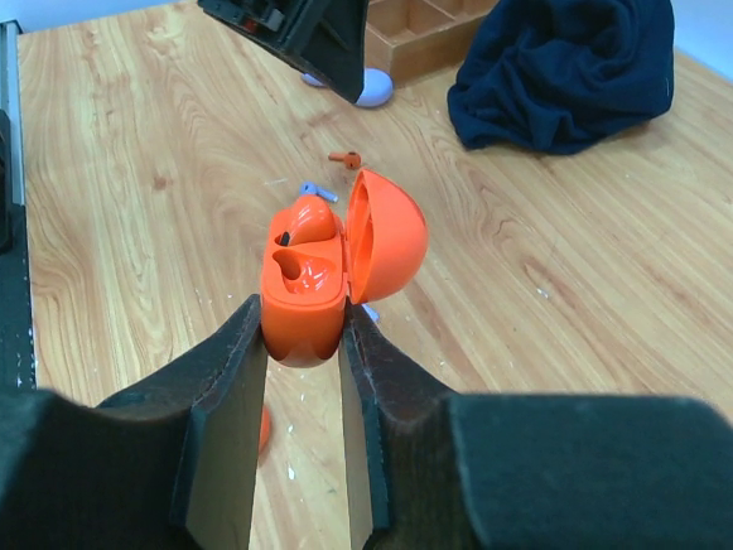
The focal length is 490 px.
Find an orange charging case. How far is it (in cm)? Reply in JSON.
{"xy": [363, 260], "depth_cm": 11.7}
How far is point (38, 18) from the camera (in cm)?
64.2
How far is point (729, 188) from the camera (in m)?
0.42
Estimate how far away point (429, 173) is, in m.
0.44
